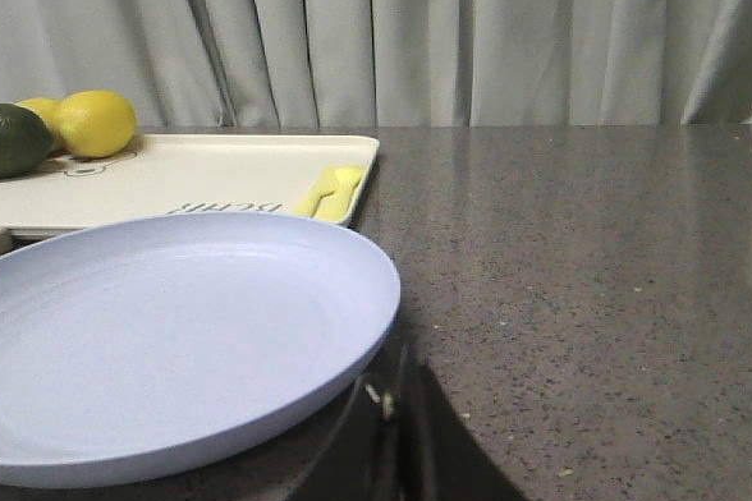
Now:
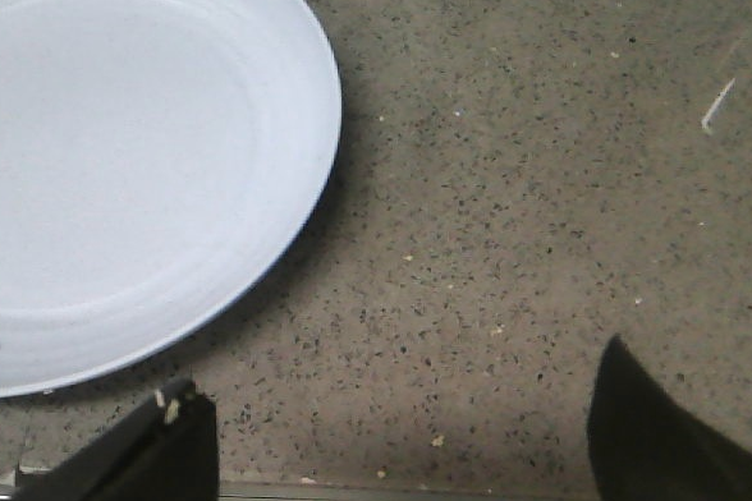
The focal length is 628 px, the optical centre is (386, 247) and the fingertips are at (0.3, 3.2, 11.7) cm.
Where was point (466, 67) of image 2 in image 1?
[507, 297]
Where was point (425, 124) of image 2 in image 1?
[474, 330]
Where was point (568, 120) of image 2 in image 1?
[605, 327]
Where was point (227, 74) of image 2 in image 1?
[306, 302]
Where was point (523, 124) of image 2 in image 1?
[565, 329]
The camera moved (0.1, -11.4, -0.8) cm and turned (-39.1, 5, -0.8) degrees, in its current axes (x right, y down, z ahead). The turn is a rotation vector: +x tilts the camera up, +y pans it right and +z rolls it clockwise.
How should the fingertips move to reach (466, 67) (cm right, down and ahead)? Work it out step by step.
Match in image 1: (507, 297)
Lens distortion: small
With the camera's turn undone = (507, 297) rotated by (39.1, -5, 0.8) degrees = (470, -181)
Shift in y = -181 − 67 = -248 px
Pixels from centre = -181 − 247 = -428 px
Depth = (focal length × move down − pixels from centre × move ahead) / shift = (628 × (-11.4) − (-428) × (-0.8)) / (-248) = (-7159.2 − 342.4) / (-248) = -7501.6 / (-248) = 30.2 cm
Right of the camera = (x − centre x) × depth / focal length = (466 − 386) × 30.2 / 628 = 3.8 cm
Down from the camera = (y − centre y) × depth / focal length = (67 − 247) × 30.2 / 628 = -8.7 cm
From the fingertips = (right, down, depth) − fingertips = (3.8, -8.7, 30.2) − (0.3, 3.2, 11.7) = (3.5, -11.9, 18.5) cm
Would closing now pinch that exact spot? no
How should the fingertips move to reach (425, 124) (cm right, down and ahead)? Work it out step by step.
Match in image 1: (474, 330)
Lens distortion: small
With the camera's turn undone = (474, 330) rotated by (39.1, -5, 0.8) degrees = (428, -137)
Shift in y = -137 − 124 = -261 px
Pixels from centre = -137 − 247 = -384 px
Depth = (focal length × move down − pixels from centre × move ahead) / shift = (628 × (-11.4) − (-384) × (-0.8)) / (-261) = (-7159.2 − 307.2) / (-261) = -7466.4 / (-261) = 28.6 cm
Right of the camera = (x − centre x) × depth / focal length = (425 − 386) × 28.6 / 628 = 1.8 cm
Down from the camera = (y − centre y) × depth / focal length = (124 − 247) × 28.6 / 628 = -5.6 cm
From the fingertips = (right, down, depth) − fingertips = (1.8, -5.6, 28.6) − (0.3, 3.2, 11.7) = (1.5, -8.8, 16.9) cm
Would closing now pinch that exact spot? no
